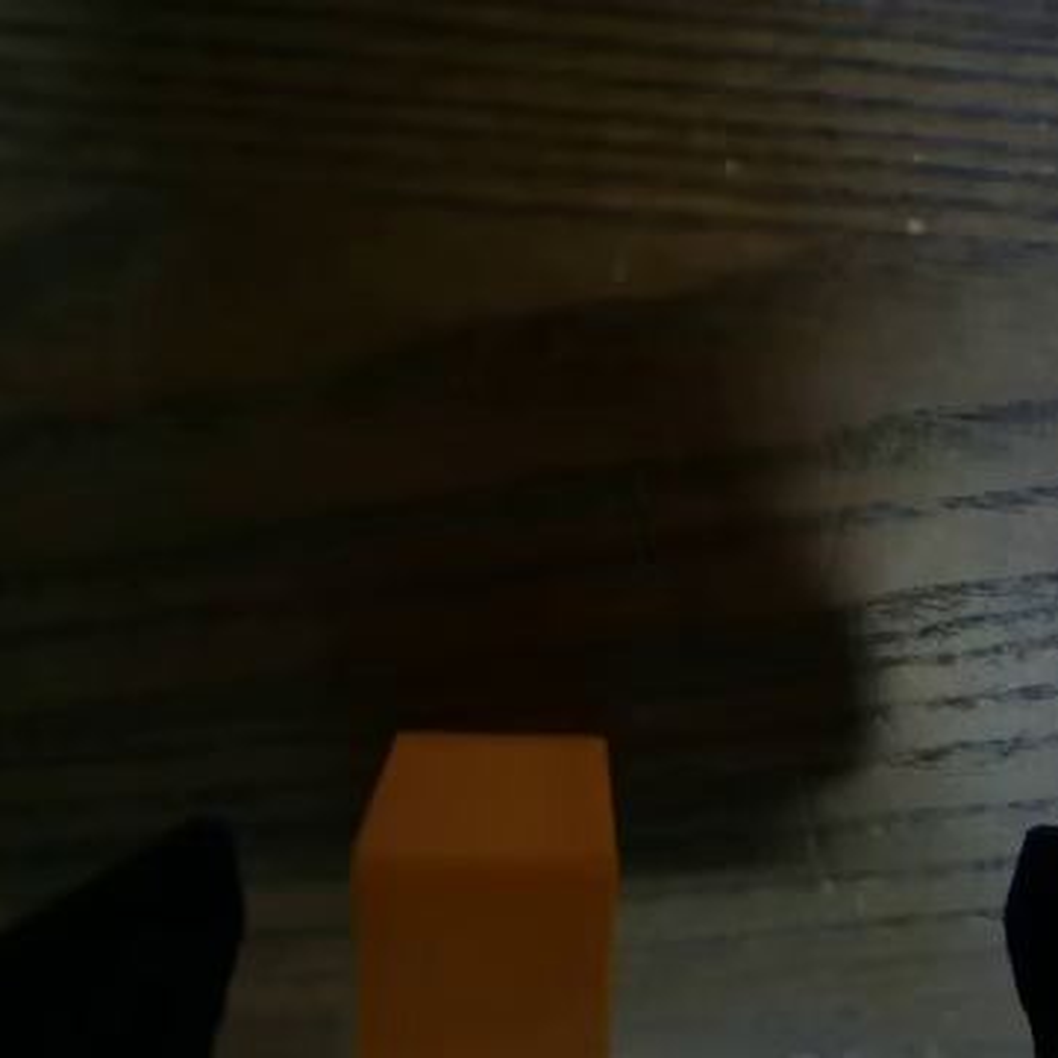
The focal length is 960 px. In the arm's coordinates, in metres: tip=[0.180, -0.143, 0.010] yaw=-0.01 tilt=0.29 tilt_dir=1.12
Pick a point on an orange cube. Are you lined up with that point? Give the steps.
Orange cube: pixel (489, 886)
Where the gripper would land: (613, 883)
Offset right in the picture ~ -0.011 m
Offset up in the picture ~ 0.008 m
Picture right, in the arm's axes = (cos(yaw), sin(yaw)) = (cos(-0.01), sin(-0.01)) = (1.000, -0.010)
Picture up, in the arm's axes = (-sin(yaw), cos(yaw)) = (0.010, 1.000)
Move = offset right * picture right + offset up * picture up = -0.011 * (1.000, -0.010) + 0.008 * (0.010, 1.000) = (-0.011, 0.008) m
New position = tip + move = (0.180, -0.143) + (-0.011, 0.008) = (0.169, -0.135) m
Length of the move = sqrt((-0.011)**2 + 0.008**2) = 0.014 m
Lined up (within 0.02 m)? 0.014 < 0.02, so yes
